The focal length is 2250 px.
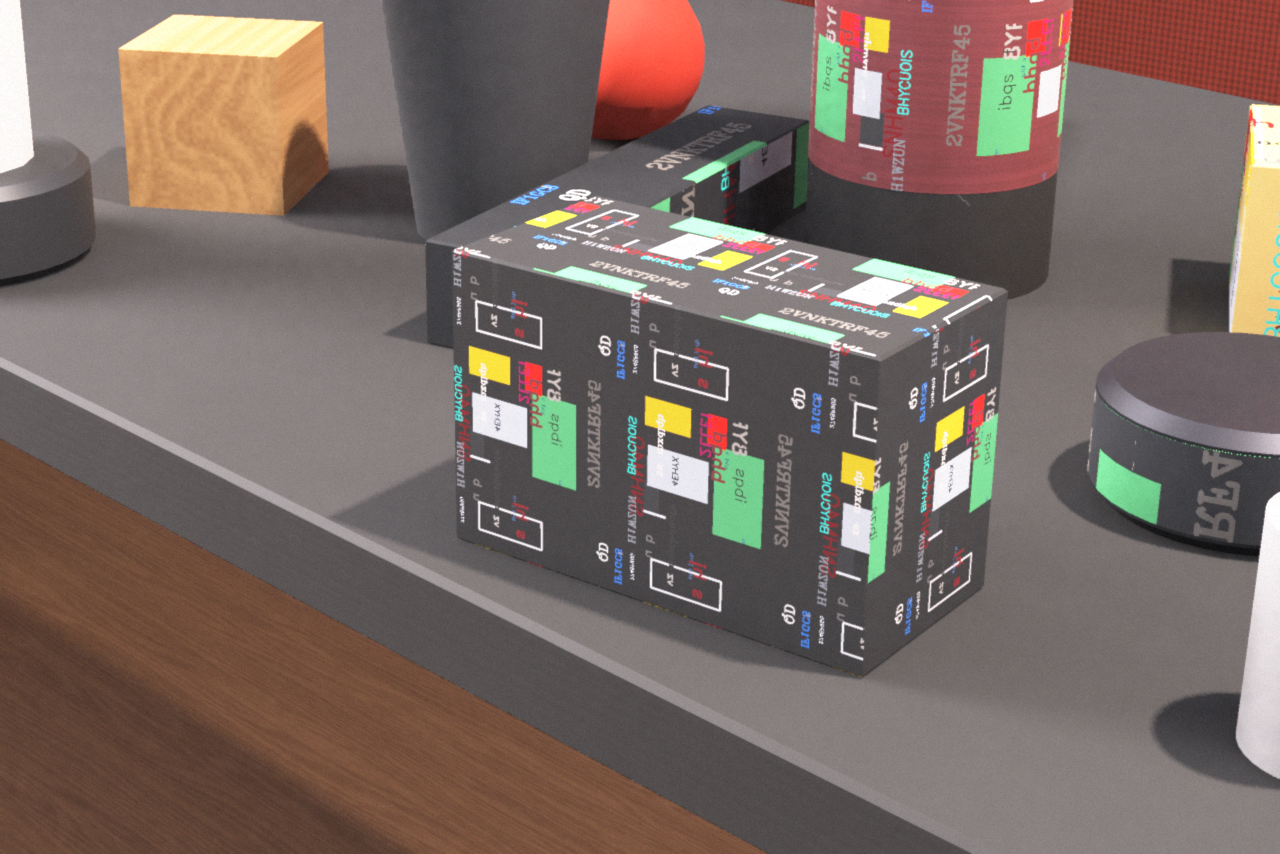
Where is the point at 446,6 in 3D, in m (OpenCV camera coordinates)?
(-0.067, -0.145, 0.775)

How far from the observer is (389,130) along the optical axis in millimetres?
973

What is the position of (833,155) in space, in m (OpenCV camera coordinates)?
(0.067, -0.093, 0.773)

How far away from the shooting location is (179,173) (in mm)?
856

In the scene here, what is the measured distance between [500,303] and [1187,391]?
0.19 meters

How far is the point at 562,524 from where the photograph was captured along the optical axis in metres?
0.57

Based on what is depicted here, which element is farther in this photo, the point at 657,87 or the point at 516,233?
the point at 657,87

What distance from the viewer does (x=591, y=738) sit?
545 millimetres

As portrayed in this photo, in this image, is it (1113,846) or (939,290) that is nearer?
(1113,846)

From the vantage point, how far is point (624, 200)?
0.76 m

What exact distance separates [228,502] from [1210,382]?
0.28 metres

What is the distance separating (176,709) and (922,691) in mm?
1853

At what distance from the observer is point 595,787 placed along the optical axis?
2156mm

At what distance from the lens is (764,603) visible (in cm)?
53.8

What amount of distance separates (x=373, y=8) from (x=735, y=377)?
0.73m

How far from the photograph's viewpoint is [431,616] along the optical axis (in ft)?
1.90

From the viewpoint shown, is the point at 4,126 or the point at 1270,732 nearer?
the point at 1270,732
